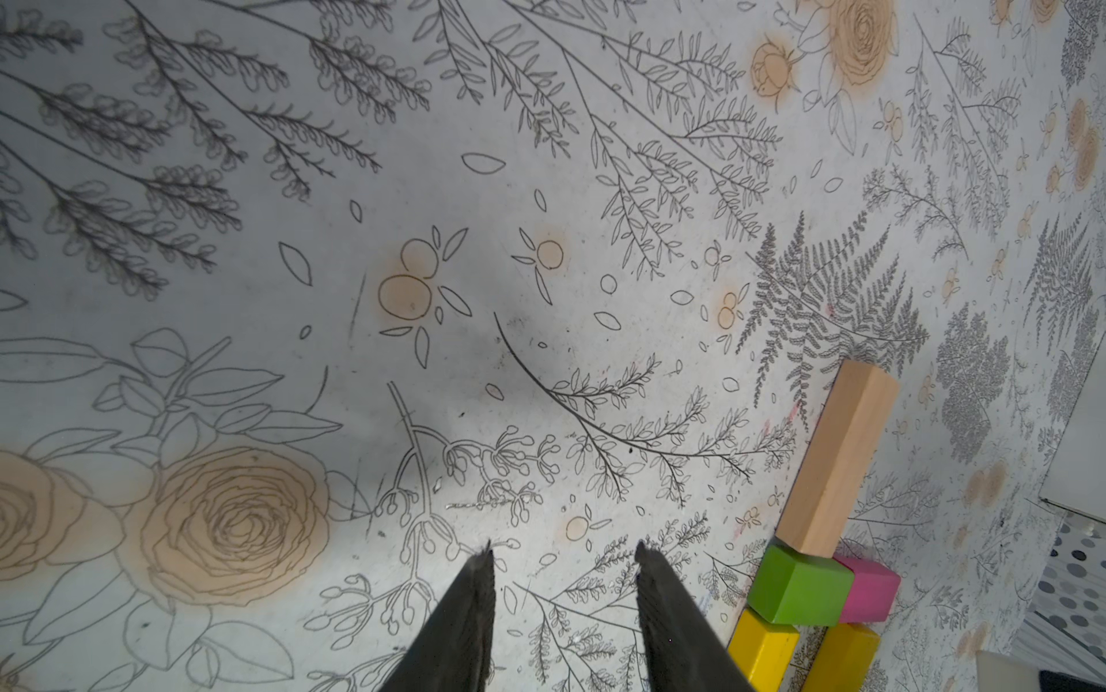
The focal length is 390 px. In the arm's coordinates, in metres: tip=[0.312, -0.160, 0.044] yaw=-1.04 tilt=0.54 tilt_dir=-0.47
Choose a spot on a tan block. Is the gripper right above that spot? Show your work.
Tan block: pixel (838, 461)
Where the gripper would land: (512, 500)
Error right in the picture ≈ 0.153 m
Error up in the picture ≈ -0.014 m, ignoring height (the point only appears above the landing spot because of the viewpoint)
Picture right, in the arm's axes = (cos(yaw), sin(yaw)) = (cos(-1.04), sin(-1.04)) = (0.506, -0.862)
Picture up, in the arm's axes = (-sin(yaw), cos(yaw)) = (0.862, 0.506)
Move = error right × picture right + error up × picture up = 0.153 × (0.506, -0.862) + (-0.014) × (0.862, 0.506) = (0.065, -0.139) m
Goal = tip + move = (0.312, -0.160) + (0.065, -0.139) = (0.377, -0.299) m
Distance to move = √(0.065² + (-0.139)²) = 0.153 m
Lined up (within 0.02 m)? 0.153 ≥ 0.02, so no
